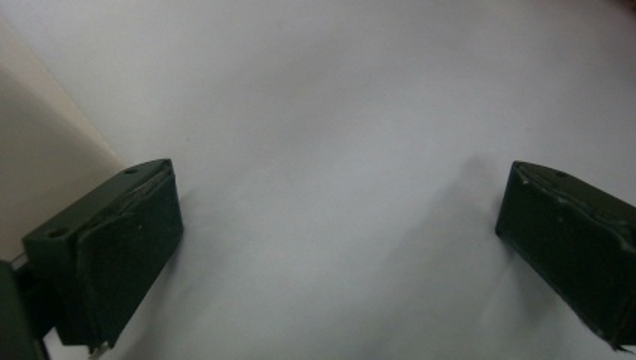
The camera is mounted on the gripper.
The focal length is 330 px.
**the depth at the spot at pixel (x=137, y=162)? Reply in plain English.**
Along the camera's viewing axis, the spot at pixel (x=137, y=162) is 10.0 centimeters out.

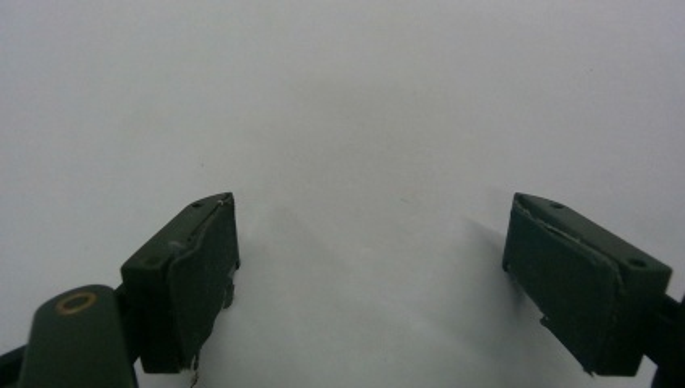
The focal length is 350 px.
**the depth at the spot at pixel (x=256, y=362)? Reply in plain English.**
Along the camera's viewing axis, the spot at pixel (x=256, y=362) is 9.6 centimeters out.

